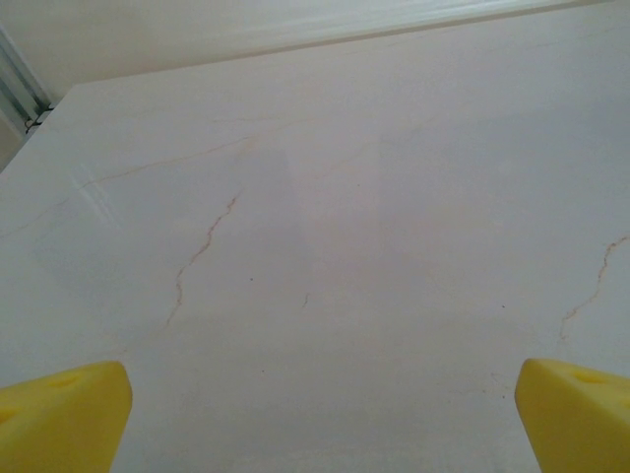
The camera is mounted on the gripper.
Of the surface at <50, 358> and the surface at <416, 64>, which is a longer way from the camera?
The surface at <416, 64>.
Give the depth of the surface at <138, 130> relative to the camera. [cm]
Roughly 33.1 cm.
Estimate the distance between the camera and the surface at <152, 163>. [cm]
Roughly 29.3 cm.
